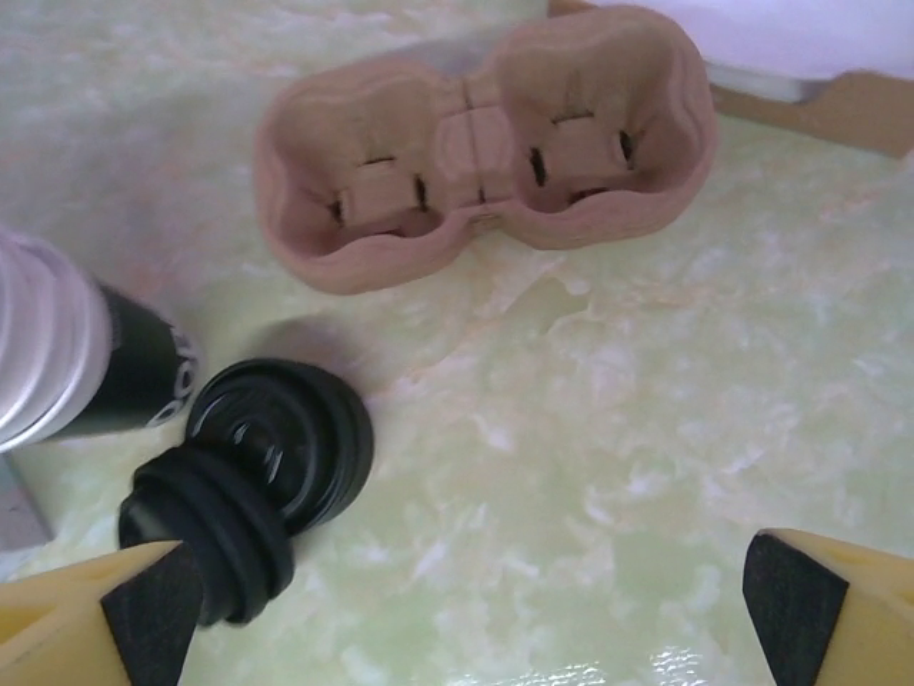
Input: Annotating this image, I draw a line starting at the gripper and ending at the lids seen at (250, 486). Does it head left or right?
Output: Left
Input: Which way would a fan aimed from the carrier seen at (486, 152) at the lids seen at (250, 486) push the air, left or right as seen by the camera?
Output: Left
